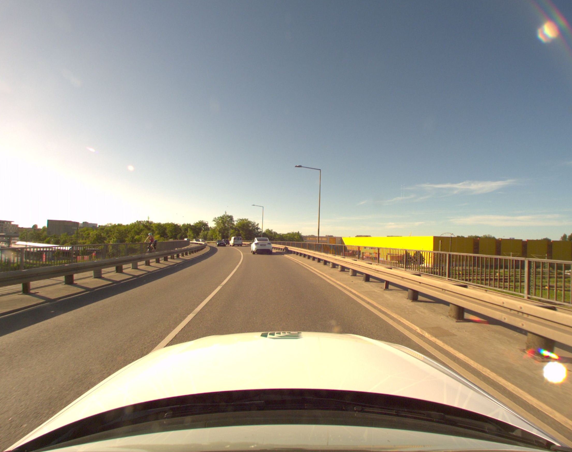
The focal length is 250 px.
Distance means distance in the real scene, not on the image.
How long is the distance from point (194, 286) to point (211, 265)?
20.5ft

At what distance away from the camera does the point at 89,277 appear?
878 cm

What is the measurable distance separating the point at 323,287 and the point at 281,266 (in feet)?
19.0

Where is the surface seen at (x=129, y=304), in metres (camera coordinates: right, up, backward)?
(-3.72, -1.83, -5.74)

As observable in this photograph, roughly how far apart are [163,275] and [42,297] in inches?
180

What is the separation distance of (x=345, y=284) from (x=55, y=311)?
739cm

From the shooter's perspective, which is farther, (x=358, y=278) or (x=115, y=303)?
(x=358, y=278)

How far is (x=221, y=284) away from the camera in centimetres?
813

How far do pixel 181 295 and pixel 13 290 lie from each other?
459 cm

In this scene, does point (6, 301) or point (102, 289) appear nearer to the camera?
point (6, 301)

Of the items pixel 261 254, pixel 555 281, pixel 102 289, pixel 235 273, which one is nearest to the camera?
pixel 555 281

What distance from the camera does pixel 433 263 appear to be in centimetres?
912

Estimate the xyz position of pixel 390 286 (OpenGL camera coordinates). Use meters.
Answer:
(3.04, -1.74, -7.34)

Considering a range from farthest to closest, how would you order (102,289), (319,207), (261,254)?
(319,207), (261,254), (102,289)

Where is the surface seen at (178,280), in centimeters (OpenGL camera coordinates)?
(-404, -200, -916)

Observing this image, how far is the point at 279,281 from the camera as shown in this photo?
8769 mm

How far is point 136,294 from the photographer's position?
6803mm

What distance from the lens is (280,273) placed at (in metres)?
10.8

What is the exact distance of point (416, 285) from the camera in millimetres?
5130

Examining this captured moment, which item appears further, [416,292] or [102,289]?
[102,289]

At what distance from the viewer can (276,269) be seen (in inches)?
476

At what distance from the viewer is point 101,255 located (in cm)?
1334

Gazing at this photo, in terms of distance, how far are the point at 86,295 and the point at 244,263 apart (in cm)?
868
